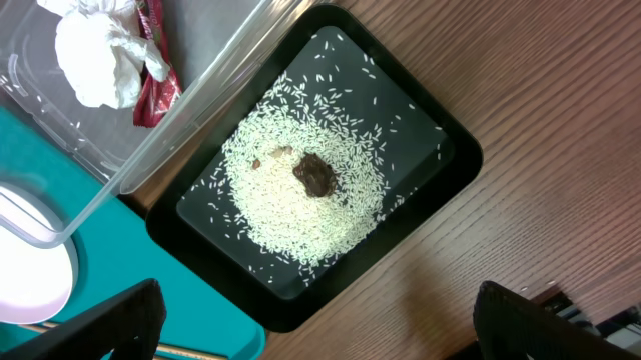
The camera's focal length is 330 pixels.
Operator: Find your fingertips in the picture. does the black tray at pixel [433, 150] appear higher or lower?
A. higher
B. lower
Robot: A
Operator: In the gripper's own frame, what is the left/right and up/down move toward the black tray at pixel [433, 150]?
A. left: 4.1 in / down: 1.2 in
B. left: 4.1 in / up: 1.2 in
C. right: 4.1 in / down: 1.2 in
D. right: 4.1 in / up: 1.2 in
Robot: C
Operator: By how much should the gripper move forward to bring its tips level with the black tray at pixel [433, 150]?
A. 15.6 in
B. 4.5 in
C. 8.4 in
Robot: C
